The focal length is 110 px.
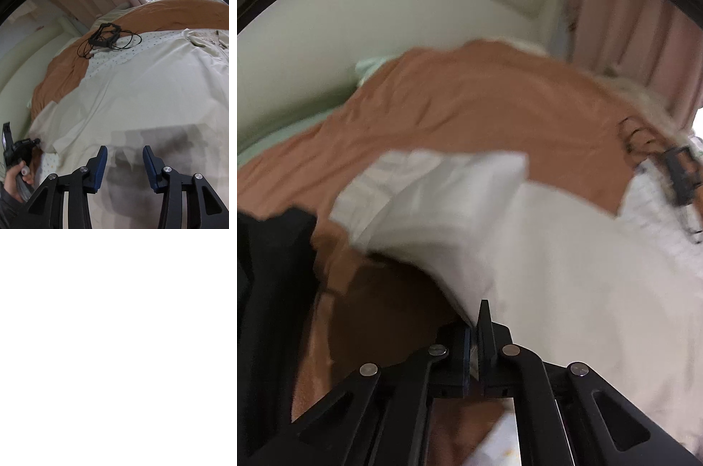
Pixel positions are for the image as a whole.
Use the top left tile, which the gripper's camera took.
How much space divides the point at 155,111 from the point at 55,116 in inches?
13.86

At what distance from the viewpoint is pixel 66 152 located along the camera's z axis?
18.3 centimetres

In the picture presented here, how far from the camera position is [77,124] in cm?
24.8

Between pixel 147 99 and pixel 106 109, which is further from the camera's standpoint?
pixel 106 109

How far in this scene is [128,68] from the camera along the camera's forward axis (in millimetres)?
263

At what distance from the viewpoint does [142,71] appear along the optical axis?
22.5 centimetres

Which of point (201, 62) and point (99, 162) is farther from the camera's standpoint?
point (201, 62)

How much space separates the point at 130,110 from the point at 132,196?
0.127m

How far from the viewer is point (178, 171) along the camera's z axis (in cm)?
8.7

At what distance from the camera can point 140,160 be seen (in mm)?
119

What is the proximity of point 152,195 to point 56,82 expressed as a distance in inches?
22.84

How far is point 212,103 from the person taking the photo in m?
0.101

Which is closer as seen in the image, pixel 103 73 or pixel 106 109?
pixel 106 109

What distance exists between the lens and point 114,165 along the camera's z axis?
132 millimetres

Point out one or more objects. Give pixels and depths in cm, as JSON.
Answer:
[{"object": "dotted white cloth", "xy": [115, 52], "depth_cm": 39.7}, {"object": "large cream zip-front garment", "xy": [157, 88], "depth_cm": 17.3}, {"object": "orange bedspread", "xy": [60, 70], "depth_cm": 49.7}]

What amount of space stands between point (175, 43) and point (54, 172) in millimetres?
448

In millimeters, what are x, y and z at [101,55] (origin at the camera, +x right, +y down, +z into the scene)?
(-59, -259, 431)

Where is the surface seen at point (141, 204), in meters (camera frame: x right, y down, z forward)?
(0.027, 0.097, 0.086)
